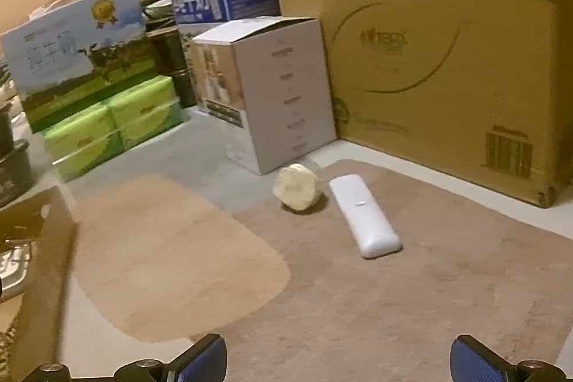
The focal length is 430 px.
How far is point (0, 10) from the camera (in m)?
1.15
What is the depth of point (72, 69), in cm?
62.9
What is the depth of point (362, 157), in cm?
56.2
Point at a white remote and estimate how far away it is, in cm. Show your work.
Pixel: (373, 235)
Opposite edges: (347, 223), (380, 207)
Size in the image = sqrt((380 - 347)^2 + (223 - 207)^2) = 37 px
Physical size: about 3.7 cm
Depth = focal length * physical size / size in the image = 430 * 3.7 / 37 = 43.0 cm
